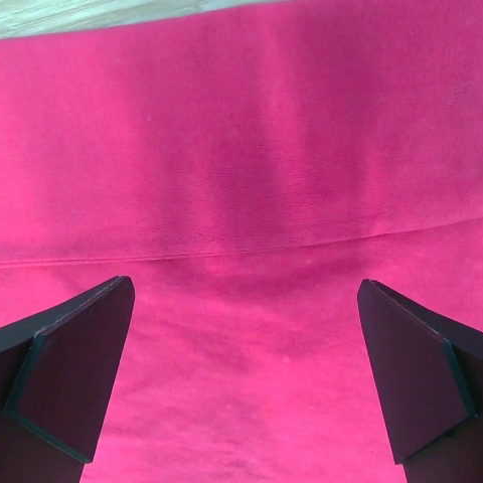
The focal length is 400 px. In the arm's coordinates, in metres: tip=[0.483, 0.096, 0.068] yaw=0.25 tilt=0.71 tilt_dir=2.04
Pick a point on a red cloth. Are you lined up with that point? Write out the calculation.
Red cloth: pixel (325, 145)
Where the gripper would land if lowered straight down: (261, 260)
Error right in the picture ≈ 0.029 m
Error up in the picture ≈ 0.056 m
Picture right, in the arm's axes = (cos(yaw), sin(yaw)) = (cos(0.25), sin(0.25)) = (0.969, 0.247)
Picture up, in the arm's axes = (-sin(yaw), cos(yaw)) = (-0.247, 0.969)
Move = error right × picture right + error up × picture up = 0.029 × (0.969, 0.247) + 0.056 × (-0.247, 0.969) = (0.014, 0.061) m
Target = tip + move = (0.483, 0.096) + (0.014, 0.061) = (0.497, 0.157) m
Distance to move = √(0.014² + 0.061²) = 0.063 m
Lined up (within 0.02 m)? 0.063 ≥ 0.02, so no
